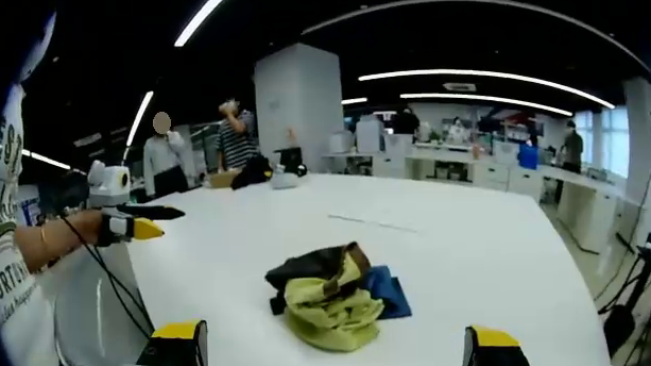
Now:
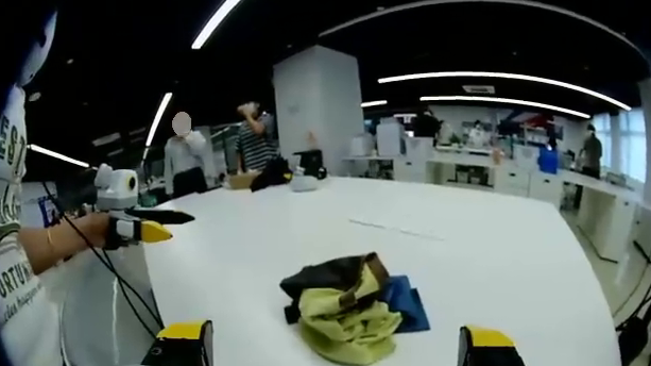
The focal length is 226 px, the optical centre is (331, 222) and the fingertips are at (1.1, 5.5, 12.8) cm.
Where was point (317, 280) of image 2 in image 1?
[300, 270]
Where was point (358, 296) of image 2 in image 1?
[341, 283]
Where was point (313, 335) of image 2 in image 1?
[299, 324]
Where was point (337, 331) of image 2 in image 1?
[322, 318]
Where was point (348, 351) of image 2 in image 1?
[333, 337]
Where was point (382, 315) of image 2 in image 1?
[365, 302]
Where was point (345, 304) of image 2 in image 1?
[329, 292]
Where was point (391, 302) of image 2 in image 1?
[373, 290]
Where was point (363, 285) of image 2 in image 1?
[345, 273]
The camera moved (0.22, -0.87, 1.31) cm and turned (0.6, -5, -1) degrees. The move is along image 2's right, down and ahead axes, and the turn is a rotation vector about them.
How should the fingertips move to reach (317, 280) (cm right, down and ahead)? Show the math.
Same point in image 1: (300, 270)
Lens distortion: small
Without the rotation = (300, 270) rotated by (-0.6, 5, 1) degrees = (319, 272)
Disparity in y = 272 - 280 = -8 px, too small to triangulate
Depth by eye ≈ 31.7 cm
Right of the camera ≈ -2.0 cm
Down from the camera ≈ 8.3 cm
Offset = (right, down, depth) - fingertips = (-2.0, 8.3, 31.7) - (1.1, 5.5, 12.8) = (-3.1, 2.8, 18.9) cm
Between the fingers? no
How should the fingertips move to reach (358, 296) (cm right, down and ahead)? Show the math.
Same point in image 1: (341, 283)
Lens distortion: too large to triangulate
Depth by eye ≈ 25.4 cm
Right of the camera ≈ 3.2 cm
Down from the camera ≈ 8.7 cm
Offset = (right, down, depth) - fingertips = (3.2, 8.7, 25.4) - (1.1, 5.5, 12.8) = (2.1, 3.2, 12.6) cm
Between the fingers? no
